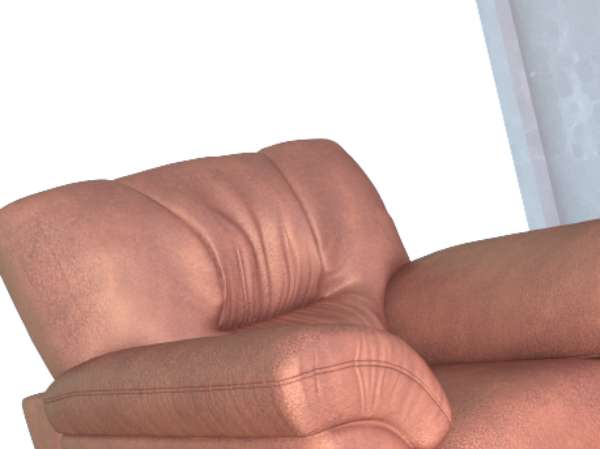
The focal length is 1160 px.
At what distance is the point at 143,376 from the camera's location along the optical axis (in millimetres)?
1749

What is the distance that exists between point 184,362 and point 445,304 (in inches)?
27.9

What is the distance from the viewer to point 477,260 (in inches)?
88.3

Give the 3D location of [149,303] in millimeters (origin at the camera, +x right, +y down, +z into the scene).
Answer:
(-264, 142, 2102)

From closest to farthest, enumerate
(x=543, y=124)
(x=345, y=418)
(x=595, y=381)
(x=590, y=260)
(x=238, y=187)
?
(x=345, y=418) → (x=595, y=381) → (x=590, y=260) → (x=238, y=187) → (x=543, y=124)

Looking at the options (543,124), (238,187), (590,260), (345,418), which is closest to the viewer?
(345,418)

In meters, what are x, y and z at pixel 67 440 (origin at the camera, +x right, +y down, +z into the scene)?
(-0.40, 0.37, 2.05)

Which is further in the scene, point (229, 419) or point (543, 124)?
point (543, 124)

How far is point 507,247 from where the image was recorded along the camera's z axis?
2.21 metres

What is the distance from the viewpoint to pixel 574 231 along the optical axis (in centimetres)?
208

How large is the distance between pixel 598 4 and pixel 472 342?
263 cm

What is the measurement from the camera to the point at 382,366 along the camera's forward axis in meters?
1.56

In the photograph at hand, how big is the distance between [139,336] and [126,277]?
0.11 m

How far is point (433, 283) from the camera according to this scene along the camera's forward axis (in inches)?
90.3

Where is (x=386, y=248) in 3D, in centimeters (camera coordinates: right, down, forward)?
(18, 5, 244)

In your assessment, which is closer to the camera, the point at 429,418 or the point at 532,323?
the point at 429,418

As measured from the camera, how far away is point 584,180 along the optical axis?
463 cm

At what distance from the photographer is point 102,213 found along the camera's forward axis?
216cm

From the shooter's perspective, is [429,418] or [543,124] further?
[543,124]

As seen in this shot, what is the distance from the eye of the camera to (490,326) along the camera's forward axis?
2111 millimetres

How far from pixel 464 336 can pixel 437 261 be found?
248 millimetres

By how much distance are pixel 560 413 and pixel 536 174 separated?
3.08m

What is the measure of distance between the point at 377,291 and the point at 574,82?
8.21ft
